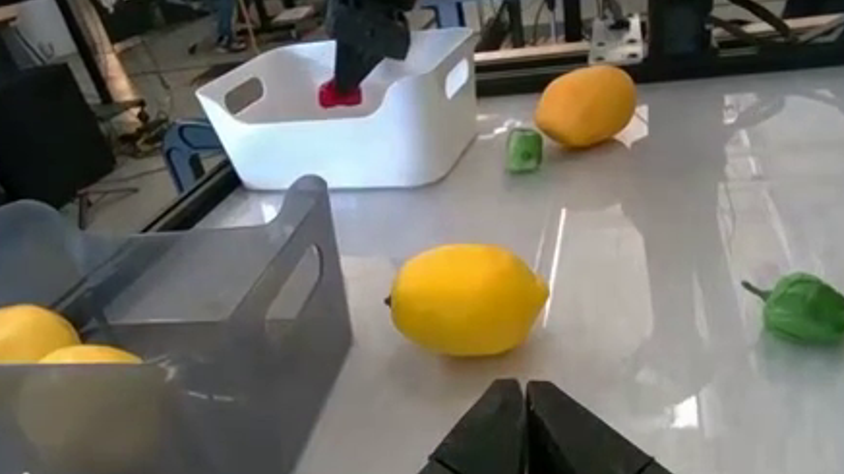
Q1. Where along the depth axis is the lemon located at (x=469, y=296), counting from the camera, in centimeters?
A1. 26.5 cm

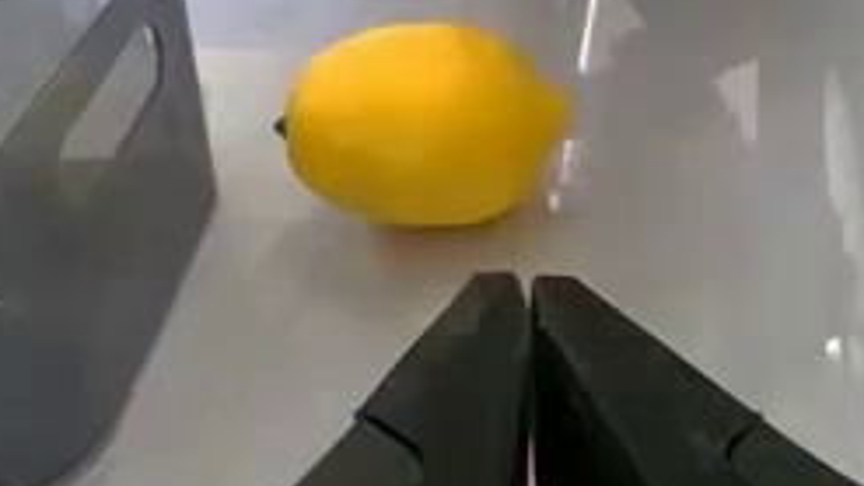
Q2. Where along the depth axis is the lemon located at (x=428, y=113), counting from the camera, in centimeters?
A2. 26.4 cm

